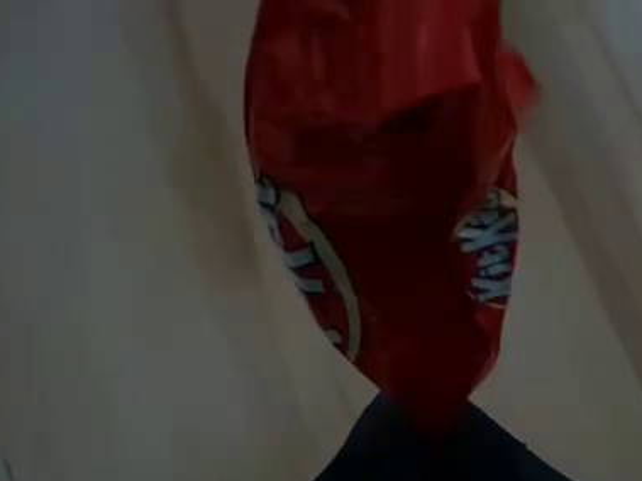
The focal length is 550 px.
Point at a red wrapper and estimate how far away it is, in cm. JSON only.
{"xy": [390, 88], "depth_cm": 6.2}
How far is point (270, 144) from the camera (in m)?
0.070
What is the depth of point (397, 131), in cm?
6.4
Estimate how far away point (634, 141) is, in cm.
21.6
